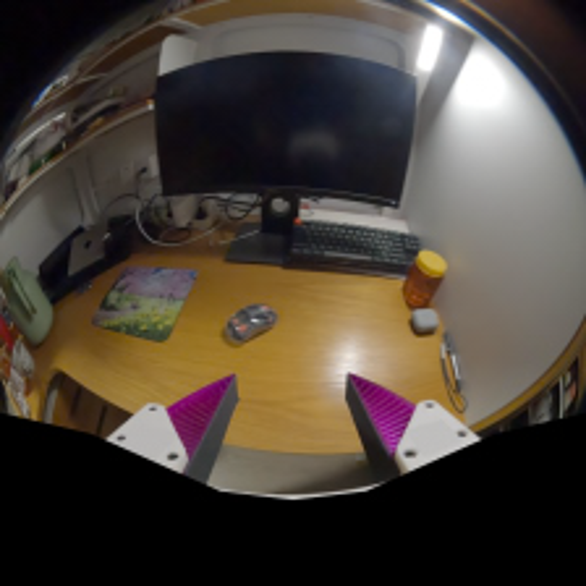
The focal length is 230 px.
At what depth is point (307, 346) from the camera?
0.414 meters

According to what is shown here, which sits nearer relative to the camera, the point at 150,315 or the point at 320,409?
the point at 320,409

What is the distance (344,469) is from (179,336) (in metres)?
0.984

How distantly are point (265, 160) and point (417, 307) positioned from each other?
0.466 metres

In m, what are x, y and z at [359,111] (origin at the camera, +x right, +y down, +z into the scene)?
(0.126, -0.343, 0.316)

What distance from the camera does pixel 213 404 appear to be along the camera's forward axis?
4.46 inches

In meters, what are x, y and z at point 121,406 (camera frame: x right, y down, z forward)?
(-0.317, 0.212, 0.285)

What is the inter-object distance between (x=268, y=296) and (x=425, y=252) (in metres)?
0.369

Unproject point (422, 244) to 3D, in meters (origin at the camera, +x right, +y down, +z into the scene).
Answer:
(0.364, -0.134, 0.563)

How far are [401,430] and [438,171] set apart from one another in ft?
1.991

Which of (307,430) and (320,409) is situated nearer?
(307,430)

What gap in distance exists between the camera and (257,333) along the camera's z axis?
417mm

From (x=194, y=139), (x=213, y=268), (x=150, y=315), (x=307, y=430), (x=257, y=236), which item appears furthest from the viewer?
(x=257, y=236)

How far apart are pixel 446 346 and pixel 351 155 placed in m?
0.447

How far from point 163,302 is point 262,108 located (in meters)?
0.462

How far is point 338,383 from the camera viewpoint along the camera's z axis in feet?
1.195

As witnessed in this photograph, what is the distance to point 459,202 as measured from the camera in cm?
37.5

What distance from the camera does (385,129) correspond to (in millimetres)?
335

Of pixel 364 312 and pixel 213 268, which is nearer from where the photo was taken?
pixel 364 312

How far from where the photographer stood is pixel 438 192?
0.455 meters

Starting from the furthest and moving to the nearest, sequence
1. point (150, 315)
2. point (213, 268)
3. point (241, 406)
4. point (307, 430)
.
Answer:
point (213, 268) > point (150, 315) > point (241, 406) > point (307, 430)

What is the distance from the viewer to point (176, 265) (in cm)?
55.5

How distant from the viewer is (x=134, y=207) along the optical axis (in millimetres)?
744
